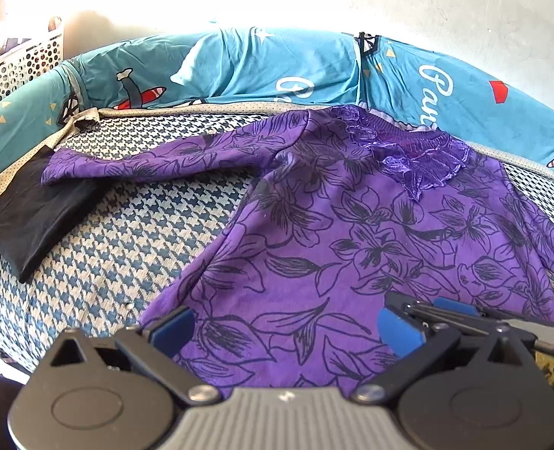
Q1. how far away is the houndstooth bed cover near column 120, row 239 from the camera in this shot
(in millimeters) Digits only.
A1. 304

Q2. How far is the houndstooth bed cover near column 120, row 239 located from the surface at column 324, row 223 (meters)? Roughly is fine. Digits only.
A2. 0.25

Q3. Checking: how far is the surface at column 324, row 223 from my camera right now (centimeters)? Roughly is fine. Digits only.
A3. 33

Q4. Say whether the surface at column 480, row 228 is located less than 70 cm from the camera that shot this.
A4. Yes

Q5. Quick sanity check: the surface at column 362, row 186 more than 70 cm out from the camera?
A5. No

